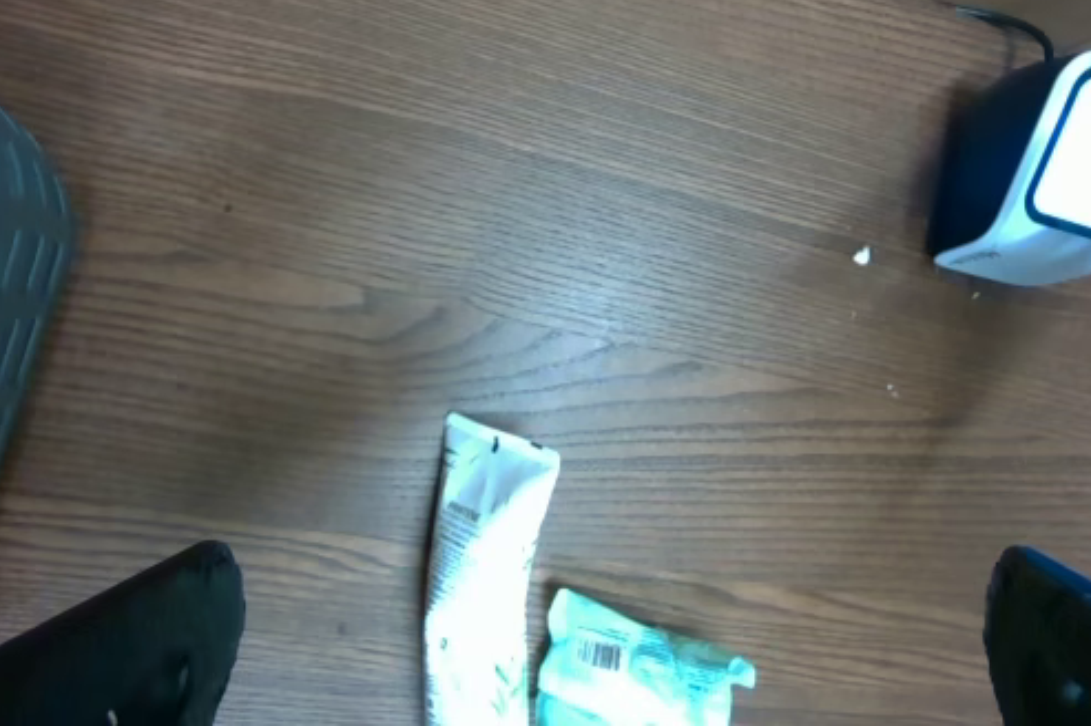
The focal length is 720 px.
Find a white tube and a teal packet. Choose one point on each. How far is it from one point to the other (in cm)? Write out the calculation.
White tube: pixel (501, 470), depth: about 33.6 cm
Teal packet: pixel (629, 673), depth: about 35.8 cm
Offset across the image: about 12.2 cm
Depth offset = 35.8 - 33.6 = 2.2 cm
Straight-line distance = sqrt(offset across the image^2 + depth offset^2) = sqrt(12.2^2 + 2.2^2) = 12.4 cm
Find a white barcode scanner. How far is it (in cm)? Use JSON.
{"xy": [1056, 142], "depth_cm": 38.3}
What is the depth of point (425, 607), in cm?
33.7
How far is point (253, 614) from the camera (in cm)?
34.7
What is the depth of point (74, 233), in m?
0.317
